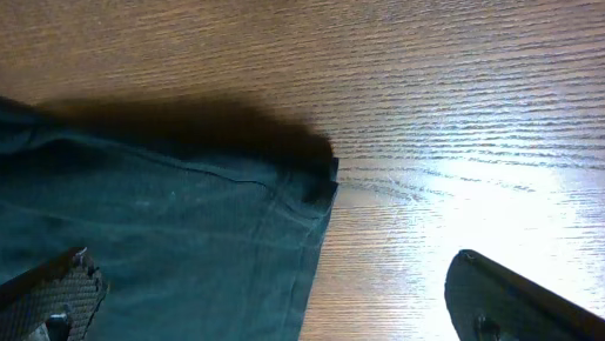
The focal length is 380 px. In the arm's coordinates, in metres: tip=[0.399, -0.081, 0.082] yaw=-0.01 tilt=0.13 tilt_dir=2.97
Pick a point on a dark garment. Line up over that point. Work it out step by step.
Dark garment: at (197, 221)
Where the gripper would land: (297, 126)
Error right in the picture ≈ -0.050 m
Error up in the picture ≈ -0.057 m
Picture right, in the arm's axes = (cos(yaw), sin(yaw)) = (cos(-0.01), sin(-0.01)) = (1.000, -0.010)
Picture up, in the arm's axes = (-sin(yaw), cos(yaw)) = (0.010, 1.000)
Move = error right * picture right + error up * picture up = -0.050 * (1.000, -0.010) + (-0.057) * (0.010, 1.000) = (-0.051, -0.057) m
Target = tip + move = (0.399, -0.081) + (-0.051, -0.057) = (0.348, -0.138) m
Length of the move = sqrt((-0.051)^2 + (-0.057)^2) = 0.076 m
Lined up before the move (within 0.02 m)? 0.076 >= 0.02, so no
